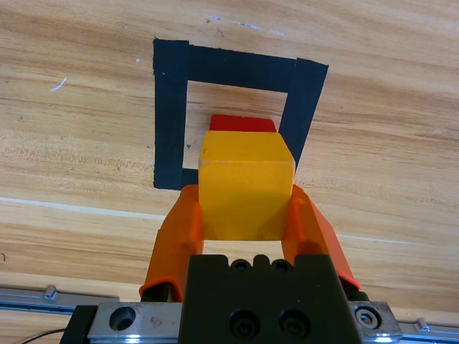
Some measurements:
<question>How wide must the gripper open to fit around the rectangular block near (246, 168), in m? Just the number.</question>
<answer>0.040</answer>
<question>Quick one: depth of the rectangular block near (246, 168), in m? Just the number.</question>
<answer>0.117</answer>
